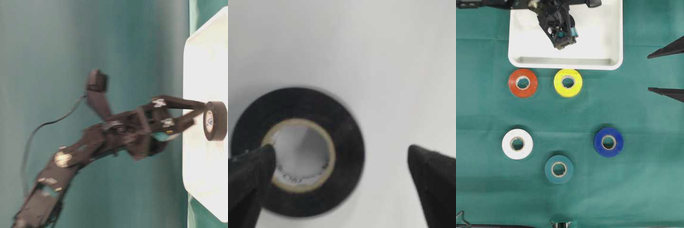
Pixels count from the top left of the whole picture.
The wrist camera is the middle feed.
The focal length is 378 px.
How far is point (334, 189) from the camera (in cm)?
19.2
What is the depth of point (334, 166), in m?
0.190
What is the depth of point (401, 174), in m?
0.214
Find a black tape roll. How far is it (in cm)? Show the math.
Pixel: (347, 156)
Edges: (266, 93), (335, 206)
Span in pixels = sqrt((335 - 266)^2 + (206 - 93)^2) = 132 px
Actual span ≈ 6.7 cm
Distance = focal length * actual span / span in pixels = 378 * 6.7 / 132 = 19.2 cm
